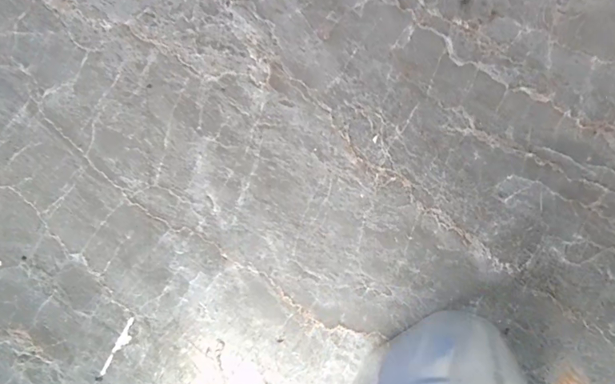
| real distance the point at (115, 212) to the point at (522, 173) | 16.5 centimeters. |
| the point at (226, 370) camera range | 23.0 centimeters. |
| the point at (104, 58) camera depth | 24.7 centimeters. |
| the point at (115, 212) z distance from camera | 24.5 centimeters. |
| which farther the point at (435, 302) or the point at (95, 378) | The point at (95, 378). |
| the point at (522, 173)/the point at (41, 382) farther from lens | The point at (41, 382). |
